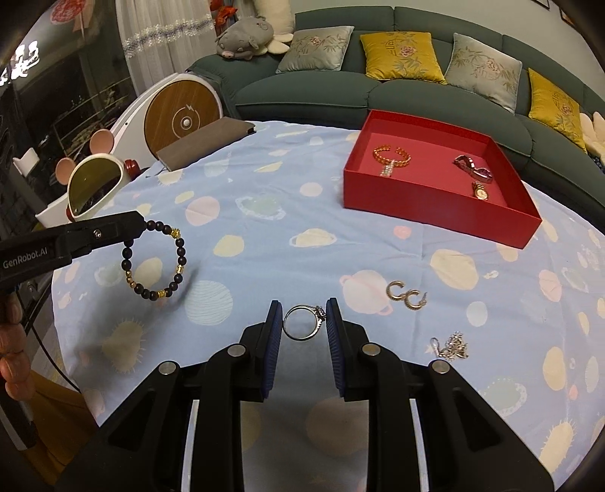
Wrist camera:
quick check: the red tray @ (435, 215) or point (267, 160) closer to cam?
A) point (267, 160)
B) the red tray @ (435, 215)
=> B
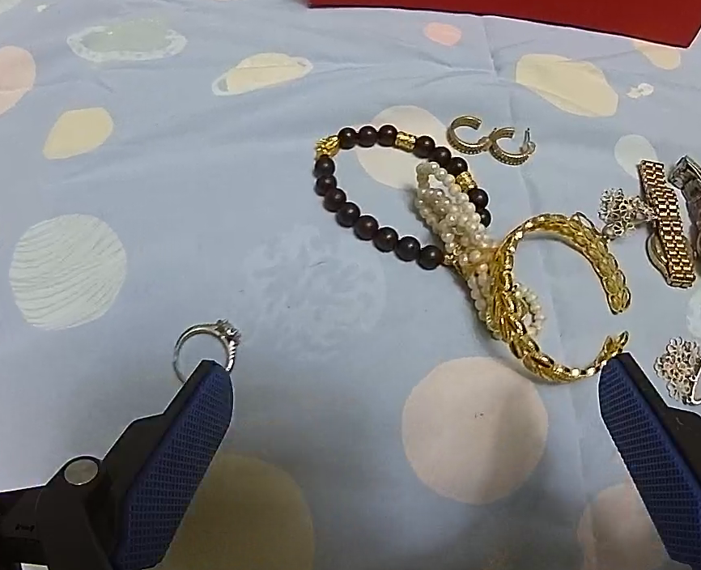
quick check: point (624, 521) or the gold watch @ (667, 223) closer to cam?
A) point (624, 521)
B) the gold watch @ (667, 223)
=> A
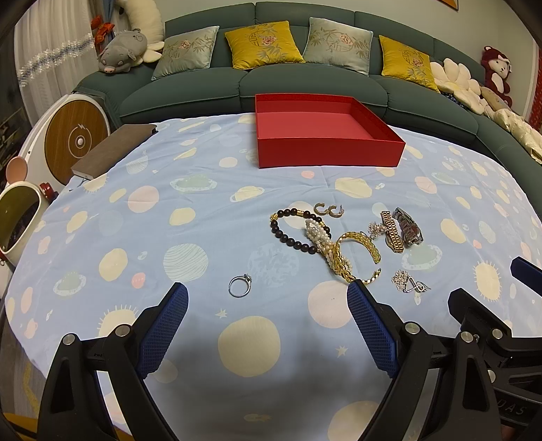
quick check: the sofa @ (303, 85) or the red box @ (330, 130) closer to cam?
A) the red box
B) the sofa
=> A
